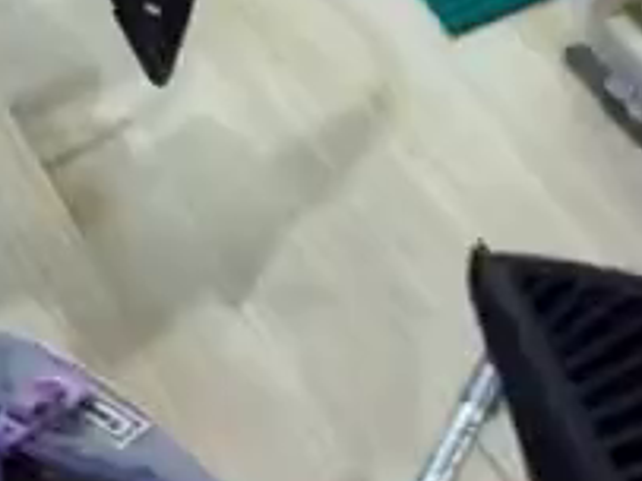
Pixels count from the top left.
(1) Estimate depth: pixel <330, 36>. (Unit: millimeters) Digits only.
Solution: 541
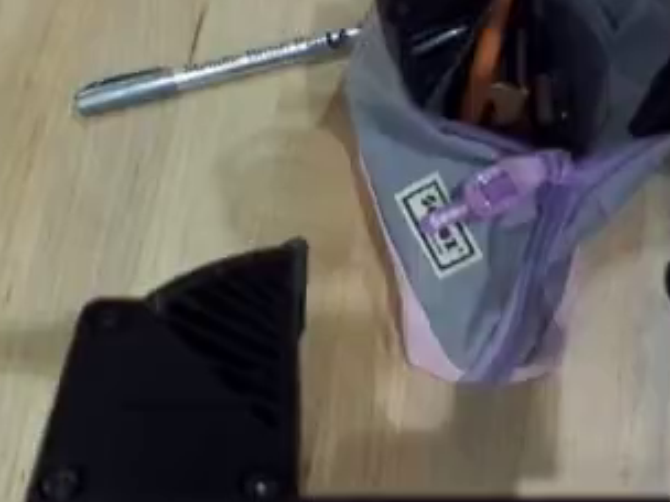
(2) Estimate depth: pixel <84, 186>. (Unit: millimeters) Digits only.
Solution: 357
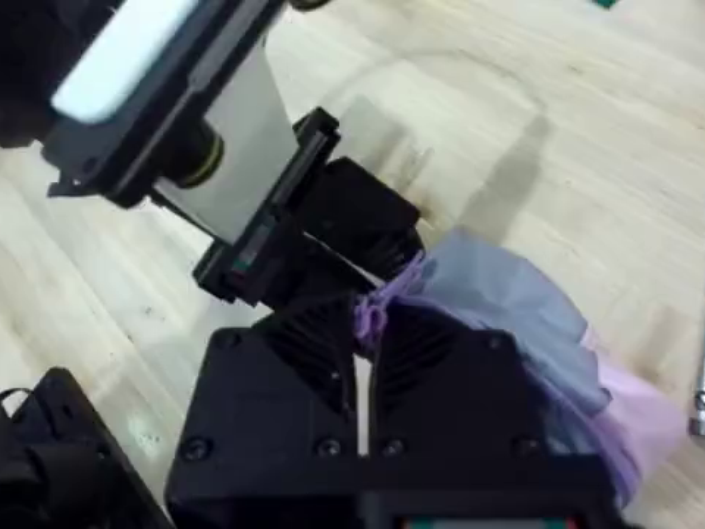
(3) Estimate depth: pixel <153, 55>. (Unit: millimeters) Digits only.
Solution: 155
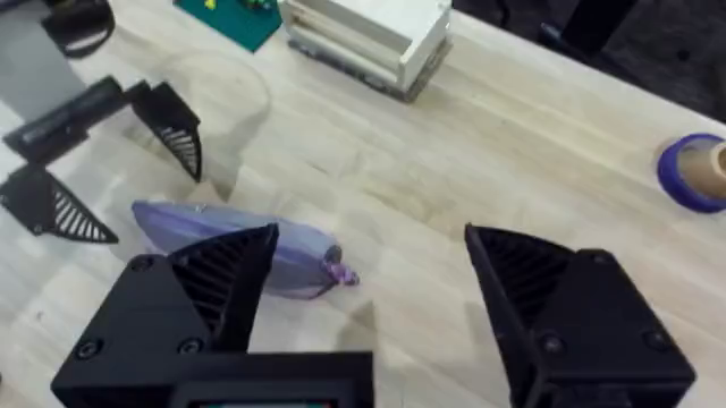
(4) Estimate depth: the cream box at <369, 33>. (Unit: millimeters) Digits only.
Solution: 510
